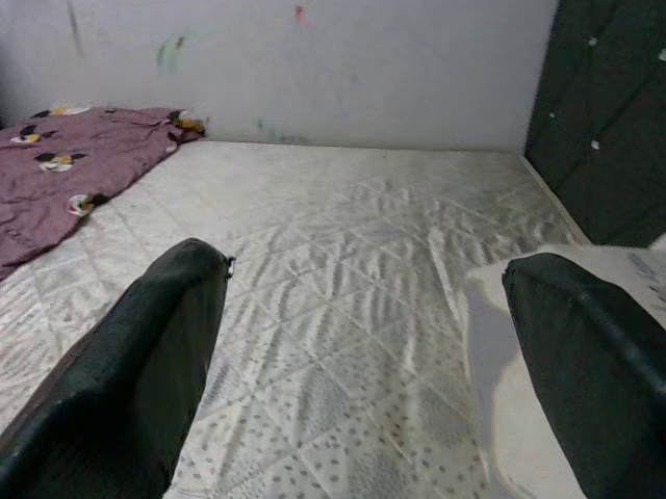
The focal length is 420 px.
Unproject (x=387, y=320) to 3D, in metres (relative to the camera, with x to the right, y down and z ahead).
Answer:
(0.085, 0.119, 0.675)

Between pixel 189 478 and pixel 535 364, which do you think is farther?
pixel 189 478

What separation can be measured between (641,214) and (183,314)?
0.842 meters

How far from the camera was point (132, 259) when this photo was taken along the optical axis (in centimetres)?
82.6

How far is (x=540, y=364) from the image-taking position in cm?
8.9

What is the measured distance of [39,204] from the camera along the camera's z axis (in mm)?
990

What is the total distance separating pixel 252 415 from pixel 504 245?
1.973 feet

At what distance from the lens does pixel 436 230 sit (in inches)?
36.27

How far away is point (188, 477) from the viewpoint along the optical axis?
0.457 m

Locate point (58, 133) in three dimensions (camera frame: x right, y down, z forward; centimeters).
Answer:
(-88.9, -36.3, 136.7)

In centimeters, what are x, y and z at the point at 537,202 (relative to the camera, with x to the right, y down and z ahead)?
(49.1, -10.6, 102.7)

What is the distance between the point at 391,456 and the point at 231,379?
0.755 feet

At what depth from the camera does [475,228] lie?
0.924 m

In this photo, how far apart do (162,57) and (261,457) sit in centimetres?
131.8

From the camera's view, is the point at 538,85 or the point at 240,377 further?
the point at 538,85

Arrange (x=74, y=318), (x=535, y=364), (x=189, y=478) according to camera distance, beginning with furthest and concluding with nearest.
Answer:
(x=74, y=318), (x=189, y=478), (x=535, y=364)

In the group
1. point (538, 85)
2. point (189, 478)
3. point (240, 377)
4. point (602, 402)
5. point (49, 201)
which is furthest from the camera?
point (538, 85)

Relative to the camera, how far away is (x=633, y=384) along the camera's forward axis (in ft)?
0.203

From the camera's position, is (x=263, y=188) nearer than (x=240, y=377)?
No

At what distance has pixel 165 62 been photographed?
1374mm

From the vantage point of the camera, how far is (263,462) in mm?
472

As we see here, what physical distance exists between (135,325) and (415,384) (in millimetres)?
552

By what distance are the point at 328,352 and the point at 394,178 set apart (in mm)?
667
